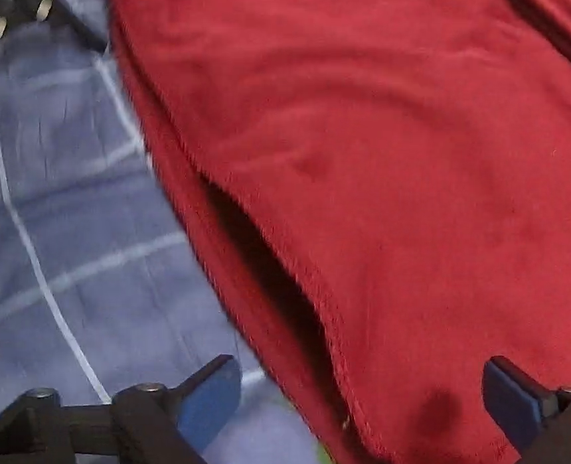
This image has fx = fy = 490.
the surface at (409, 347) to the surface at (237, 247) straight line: 7.7 centimetres
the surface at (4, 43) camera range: 25.1 centimetres
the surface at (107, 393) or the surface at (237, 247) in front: the surface at (107, 393)
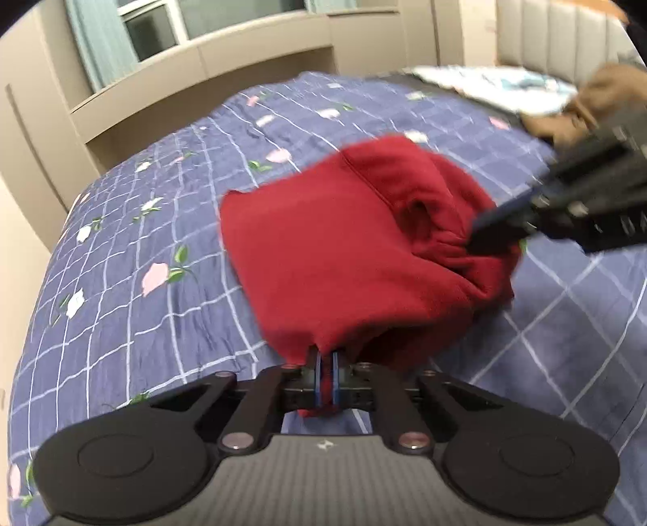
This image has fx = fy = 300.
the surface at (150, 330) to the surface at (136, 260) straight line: 15.3 centimetres
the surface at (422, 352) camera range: 17.7 centimetres
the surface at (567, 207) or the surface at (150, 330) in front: the surface at (567, 207)
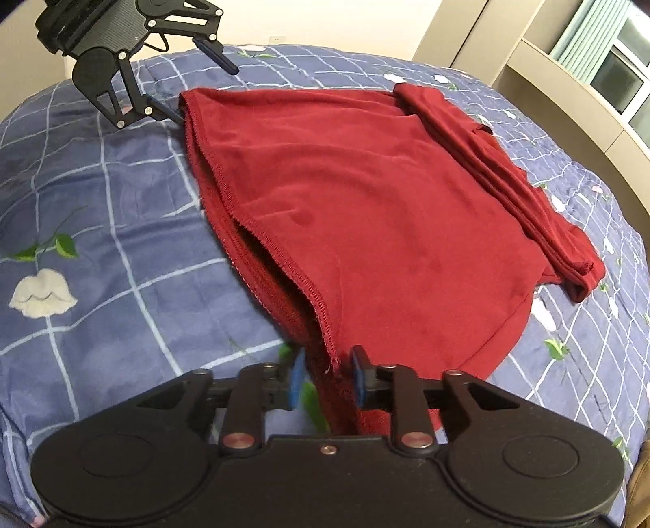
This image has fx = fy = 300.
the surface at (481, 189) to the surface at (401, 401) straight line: 33.7 centimetres
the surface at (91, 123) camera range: 21.8 centimetres
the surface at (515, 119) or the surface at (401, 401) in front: the surface at (401, 401)
